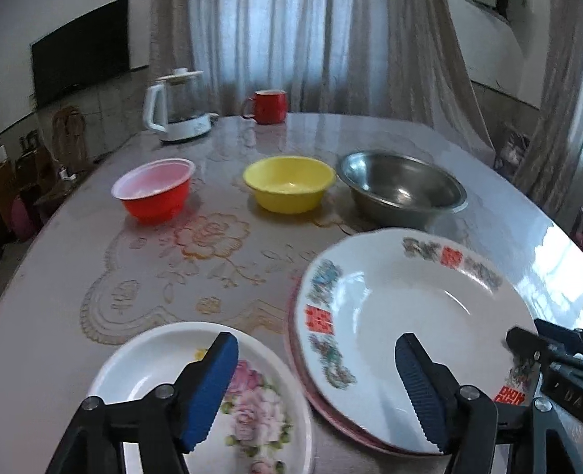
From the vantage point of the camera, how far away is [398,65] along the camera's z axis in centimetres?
145.6

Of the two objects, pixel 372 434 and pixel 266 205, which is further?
pixel 266 205

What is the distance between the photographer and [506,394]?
0.377ft

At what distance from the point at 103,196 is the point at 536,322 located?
61.8 cm

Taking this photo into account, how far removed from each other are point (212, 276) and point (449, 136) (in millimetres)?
1954

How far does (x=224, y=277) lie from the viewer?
259 mm

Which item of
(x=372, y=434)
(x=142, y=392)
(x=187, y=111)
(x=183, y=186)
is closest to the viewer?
(x=372, y=434)

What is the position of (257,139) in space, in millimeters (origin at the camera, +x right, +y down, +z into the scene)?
(-79, -220, 591)

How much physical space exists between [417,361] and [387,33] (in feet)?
6.453

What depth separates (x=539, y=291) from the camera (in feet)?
0.770

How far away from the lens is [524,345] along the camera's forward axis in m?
0.130

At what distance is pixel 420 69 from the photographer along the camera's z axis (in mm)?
1414

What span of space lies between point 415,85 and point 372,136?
127.6 cm

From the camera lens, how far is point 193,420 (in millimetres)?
64

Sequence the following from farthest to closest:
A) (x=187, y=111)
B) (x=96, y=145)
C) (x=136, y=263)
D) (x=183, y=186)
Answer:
(x=96, y=145), (x=187, y=111), (x=183, y=186), (x=136, y=263)

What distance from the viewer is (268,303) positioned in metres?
0.235

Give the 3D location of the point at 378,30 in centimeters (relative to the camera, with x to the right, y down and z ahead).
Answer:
(51.7, -136.7, 135.1)

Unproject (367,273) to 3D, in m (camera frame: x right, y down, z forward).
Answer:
(0.066, 0.031, 0.230)

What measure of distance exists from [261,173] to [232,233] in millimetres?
108

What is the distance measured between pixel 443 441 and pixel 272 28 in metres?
1.929

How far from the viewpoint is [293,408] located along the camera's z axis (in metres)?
0.139

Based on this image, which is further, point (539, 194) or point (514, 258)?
point (539, 194)
